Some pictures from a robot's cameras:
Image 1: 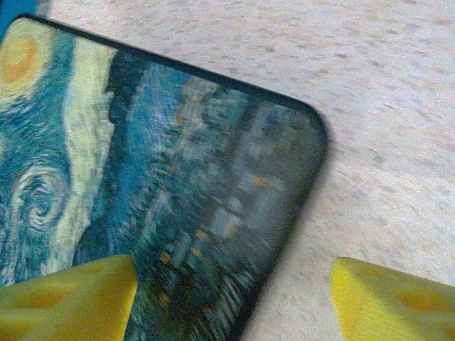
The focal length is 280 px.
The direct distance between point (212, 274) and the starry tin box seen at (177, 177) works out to 3 cm.
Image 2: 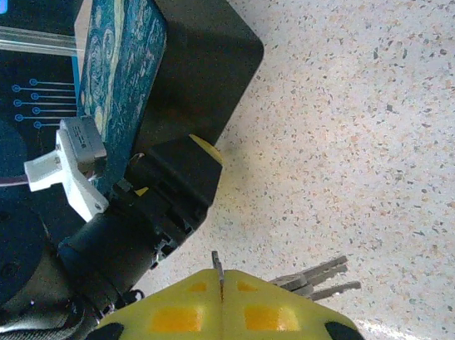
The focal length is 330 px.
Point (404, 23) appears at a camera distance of 17 cm.
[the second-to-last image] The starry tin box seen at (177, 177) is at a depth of 9 cm.
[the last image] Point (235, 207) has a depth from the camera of 30 cm.
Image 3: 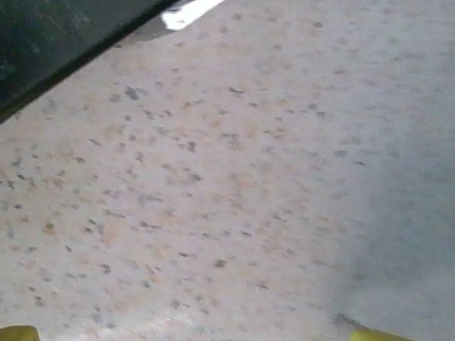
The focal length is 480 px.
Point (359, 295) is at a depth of 23 cm.
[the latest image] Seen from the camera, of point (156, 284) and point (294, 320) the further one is point (294, 320).
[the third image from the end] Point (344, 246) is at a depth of 15 cm.
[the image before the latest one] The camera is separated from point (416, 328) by 18 cm.
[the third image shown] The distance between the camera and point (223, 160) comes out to 18 cm.
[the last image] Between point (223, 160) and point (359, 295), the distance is 10 cm.
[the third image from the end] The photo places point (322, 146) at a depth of 8 cm.
